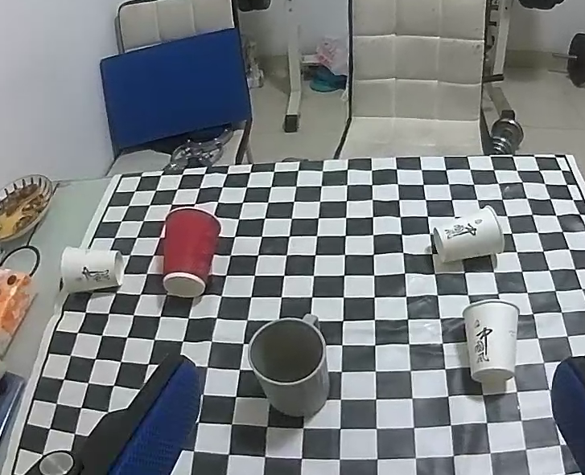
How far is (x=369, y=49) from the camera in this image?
54.38 inches

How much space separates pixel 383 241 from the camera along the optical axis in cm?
76.2

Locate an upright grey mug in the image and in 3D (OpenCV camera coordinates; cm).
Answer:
(290, 366), at (-0.4, 15.5, 58.5)

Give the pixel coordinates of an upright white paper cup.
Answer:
(489,345)

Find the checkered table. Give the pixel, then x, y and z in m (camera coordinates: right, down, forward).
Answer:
[379, 469], at (0.092, 0.269, 0.524)

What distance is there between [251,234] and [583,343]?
1.748 ft

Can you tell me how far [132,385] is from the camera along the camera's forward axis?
25.21 inches

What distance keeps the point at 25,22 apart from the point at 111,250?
0.667m

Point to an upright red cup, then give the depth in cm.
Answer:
[187, 250], 70.9 cm

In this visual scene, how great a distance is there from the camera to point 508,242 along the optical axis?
2.380 feet

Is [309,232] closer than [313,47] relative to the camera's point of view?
Yes

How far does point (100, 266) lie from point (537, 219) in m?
0.703

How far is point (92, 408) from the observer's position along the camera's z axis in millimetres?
621

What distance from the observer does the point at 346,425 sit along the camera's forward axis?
1.865 feet

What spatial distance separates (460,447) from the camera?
524 millimetres

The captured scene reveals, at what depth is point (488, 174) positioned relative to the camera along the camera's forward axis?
0.837 meters

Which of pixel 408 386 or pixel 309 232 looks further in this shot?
pixel 309 232

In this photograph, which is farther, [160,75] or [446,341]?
[160,75]

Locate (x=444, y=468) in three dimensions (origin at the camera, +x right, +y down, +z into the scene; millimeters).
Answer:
(167, 270, 511)

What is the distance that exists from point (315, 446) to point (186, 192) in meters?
0.524

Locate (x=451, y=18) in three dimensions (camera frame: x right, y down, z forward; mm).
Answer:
(435, -629, 1270)
